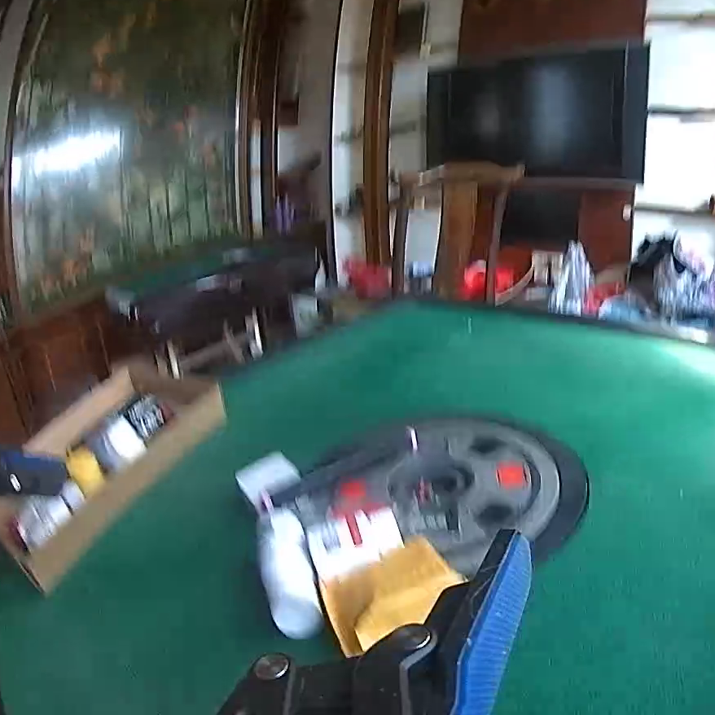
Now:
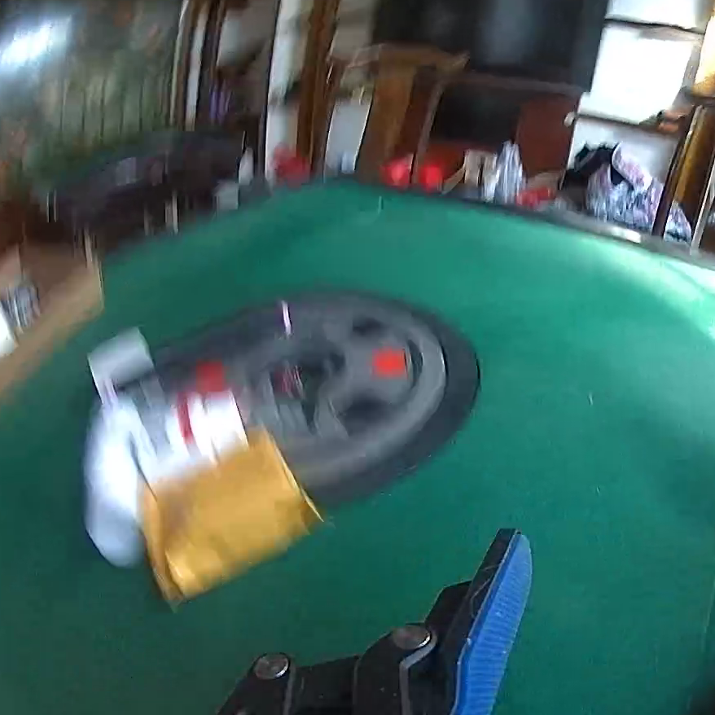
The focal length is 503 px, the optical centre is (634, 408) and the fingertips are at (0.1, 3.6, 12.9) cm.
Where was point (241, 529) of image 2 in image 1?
[413, 609]
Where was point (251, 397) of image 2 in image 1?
[400, 509]
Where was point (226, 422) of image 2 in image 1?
[388, 528]
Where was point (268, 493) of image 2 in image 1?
[435, 581]
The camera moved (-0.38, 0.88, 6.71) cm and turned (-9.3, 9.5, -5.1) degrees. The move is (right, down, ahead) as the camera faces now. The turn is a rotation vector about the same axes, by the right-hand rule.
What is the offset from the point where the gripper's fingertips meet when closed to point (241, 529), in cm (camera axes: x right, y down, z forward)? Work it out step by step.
Same point in image 1: (413, 609)
Lens distortion: too large to triangulate
Depth by eye ≈ 14.2 cm
Right of the camera ≈ -14.8 cm
Down from the camera ≈ 4.6 cm
From the fingertips = (right, down, depth) − fingertips = (-14.8, 4.6, 14.2) − (0.1, 3.6, 12.9) = (-14.9, 1.0, 1.3) cm
Between the fingers? no
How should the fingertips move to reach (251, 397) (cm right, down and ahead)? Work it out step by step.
Same point in image 1: (400, 509)
Lens distortion: too large to triangulate
Depth by eye ≈ 22.1 cm
Right of the camera ≈ -21.5 cm
Down from the camera ≈ -0.6 cm
From the fingertips = (right, down, depth) − fingertips = (-21.5, -0.6, 22.1) − (0.1, 3.6, 12.9) = (-21.6, -4.2, 9.2) cm
Between the fingers? no
